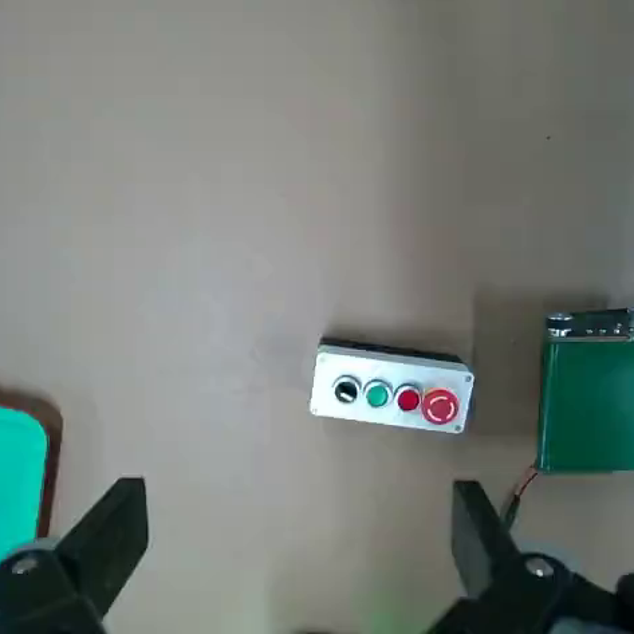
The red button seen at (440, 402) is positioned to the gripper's right.
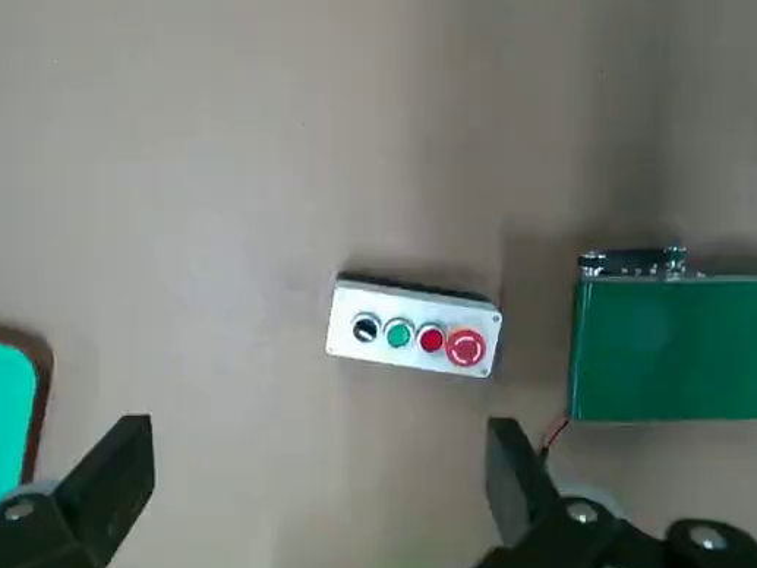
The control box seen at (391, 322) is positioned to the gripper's right.
